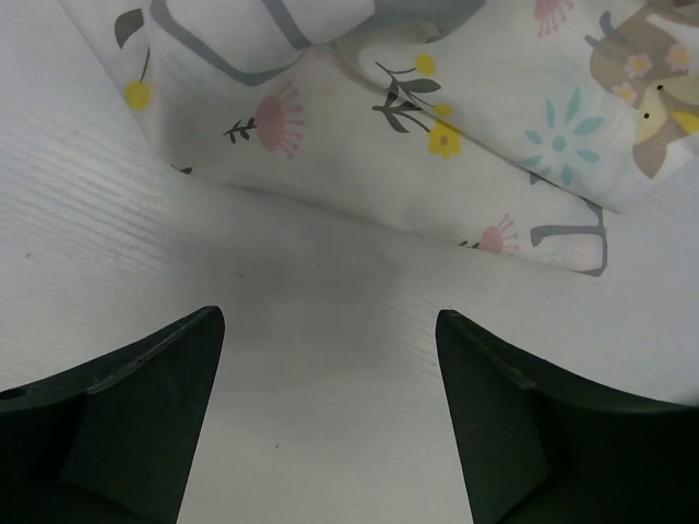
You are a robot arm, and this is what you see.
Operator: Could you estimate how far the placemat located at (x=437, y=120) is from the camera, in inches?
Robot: That's 6.5 in.
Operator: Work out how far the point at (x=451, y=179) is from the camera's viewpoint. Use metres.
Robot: The depth is 0.173 m.
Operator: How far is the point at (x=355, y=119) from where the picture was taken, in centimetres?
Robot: The camera is 15.6 cm from the point at (x=355, y=119).
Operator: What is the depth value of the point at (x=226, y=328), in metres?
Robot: The depth is 0.177 m.
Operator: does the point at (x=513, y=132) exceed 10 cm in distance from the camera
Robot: yes
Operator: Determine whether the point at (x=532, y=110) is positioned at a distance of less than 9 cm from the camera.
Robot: no
